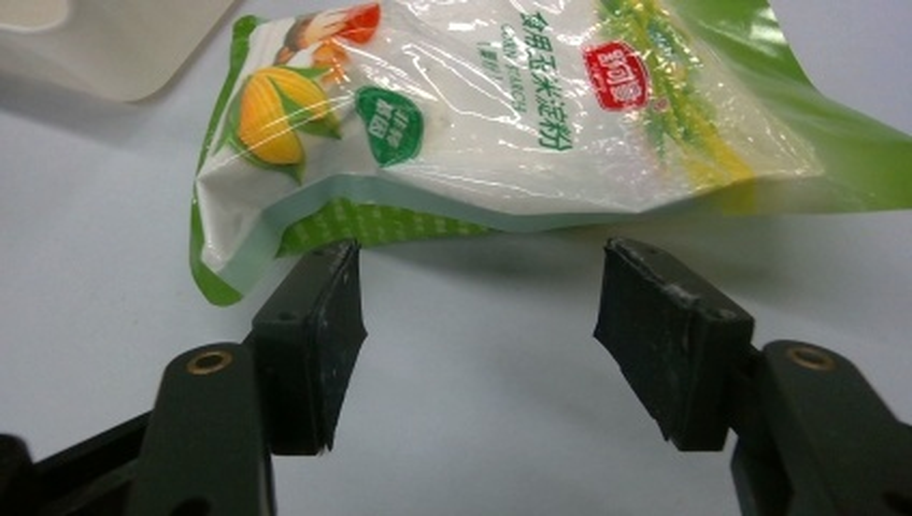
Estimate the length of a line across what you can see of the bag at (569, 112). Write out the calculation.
Physical span: about 20.9 cm
Edge pixels: (198, 165), (807, 79)
Span in pixels = sqrt((807 - 198)^2 + (165 - 79)^2) = 615 px
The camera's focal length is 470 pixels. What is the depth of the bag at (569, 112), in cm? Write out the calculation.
Depth = focal length * physical span / span in pixels = 470 * 20.9 / 615 = 16.0 cm
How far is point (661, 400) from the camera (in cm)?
8.0
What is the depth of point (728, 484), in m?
0.12
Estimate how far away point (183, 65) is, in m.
0.24
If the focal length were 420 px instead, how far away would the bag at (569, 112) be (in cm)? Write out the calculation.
Depth = focal length * physical span / span in pixels = 420 * 20.9 / 615 = 14.3 cm
